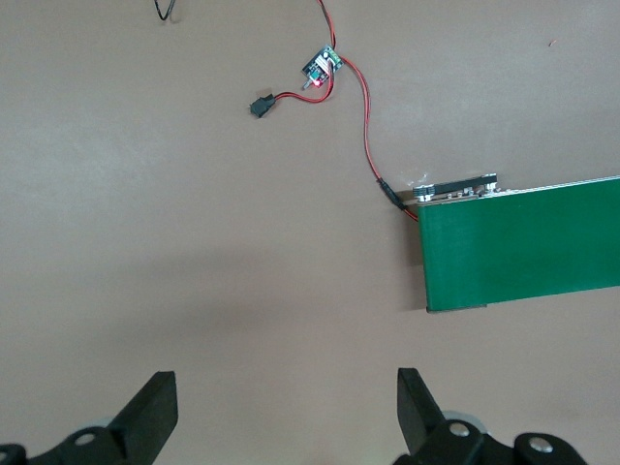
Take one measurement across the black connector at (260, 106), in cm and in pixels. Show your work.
Actual span: about 3.7 cm
Edge pixels: (253, 113), (272, 95)
Apparent span = sqrt((272 - 253)^2 + (113 - 95)^2) = 26 px
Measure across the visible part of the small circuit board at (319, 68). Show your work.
Actual span: about 6.2 cm
Edge pixels: (303, 85), (335, 53)
Apparent span = sqrt((335 - 303)^2 + (85 - 53)^2) = 45 px
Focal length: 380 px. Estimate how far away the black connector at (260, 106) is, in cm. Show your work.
Distance = focal length * actual span / apparent span = 380 * 3.7 / 26 = 54.1 cm
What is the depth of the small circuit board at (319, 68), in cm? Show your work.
Distance = focal length * actual span / apparent span = 380 * 6.2 / 45 = 52.4 cm
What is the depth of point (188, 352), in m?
0.619
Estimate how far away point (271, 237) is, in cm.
58.3
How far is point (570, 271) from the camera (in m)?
0.503
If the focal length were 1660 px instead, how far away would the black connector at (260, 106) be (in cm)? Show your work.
Distance = focal length * actual span / apparent span = 1660 * 3.7 / 26 = 236.2 cm
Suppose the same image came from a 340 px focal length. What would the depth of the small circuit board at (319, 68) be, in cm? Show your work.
Distance = focal length * actual span / apparent span = 340 * 6.2 / 45 = 46.8 cm
